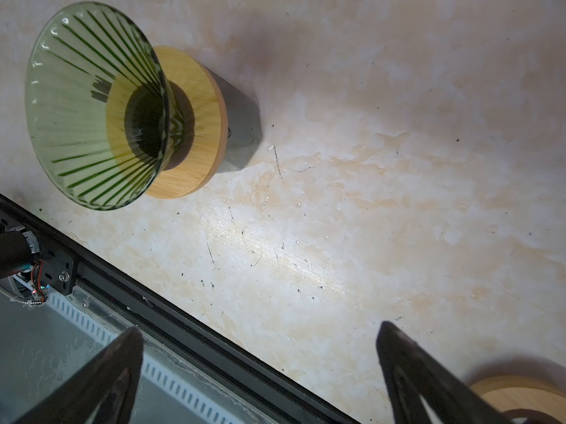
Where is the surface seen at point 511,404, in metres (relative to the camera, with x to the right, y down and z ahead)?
(0.194, 0.155, 0.235)

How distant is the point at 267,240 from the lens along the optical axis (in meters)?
0.28

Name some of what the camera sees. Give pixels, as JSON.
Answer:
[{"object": "wooden ring", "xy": [546, 394]}]

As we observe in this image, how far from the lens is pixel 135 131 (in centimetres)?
16.8

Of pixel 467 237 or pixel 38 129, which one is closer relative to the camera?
pixel 38 129

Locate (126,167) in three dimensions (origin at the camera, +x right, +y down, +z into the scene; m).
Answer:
(-0.109, -0.029, 0.153)

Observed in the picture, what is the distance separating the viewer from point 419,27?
21.3 cm

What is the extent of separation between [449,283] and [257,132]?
9.33 inches

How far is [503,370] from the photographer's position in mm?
256

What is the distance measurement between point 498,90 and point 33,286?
662 mm

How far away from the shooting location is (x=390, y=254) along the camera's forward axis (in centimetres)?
25.5

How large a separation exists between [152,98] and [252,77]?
0.12 m

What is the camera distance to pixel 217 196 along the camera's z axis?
0.28m

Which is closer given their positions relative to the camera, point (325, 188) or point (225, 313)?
point (325, 188)

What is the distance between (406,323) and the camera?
0.869 ft

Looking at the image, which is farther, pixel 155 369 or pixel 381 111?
pixel 155 369

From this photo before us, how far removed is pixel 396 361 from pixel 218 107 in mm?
153

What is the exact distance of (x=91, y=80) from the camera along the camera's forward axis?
0.436 feet
